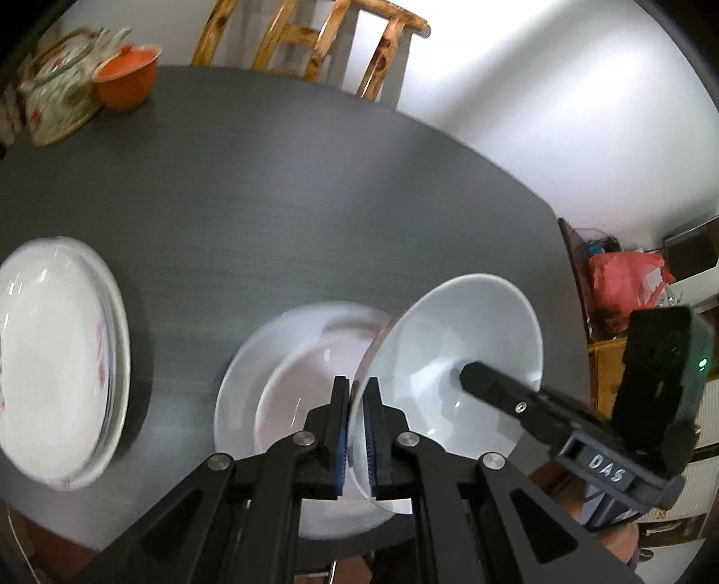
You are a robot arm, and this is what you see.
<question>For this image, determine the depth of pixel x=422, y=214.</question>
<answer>The camera is 31.8 cm from pixel x=422, y=214.</answer>
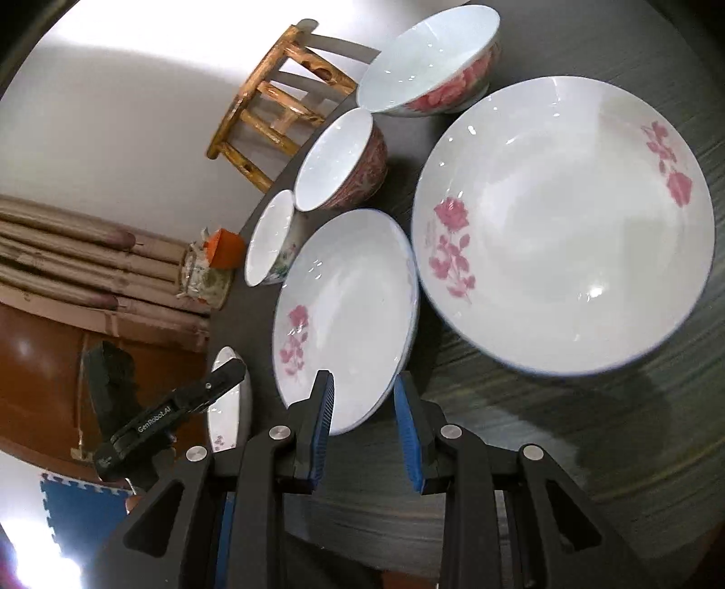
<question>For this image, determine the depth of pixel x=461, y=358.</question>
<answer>The camera is 15.2 cm from pixel x=461, y=358.</answer>
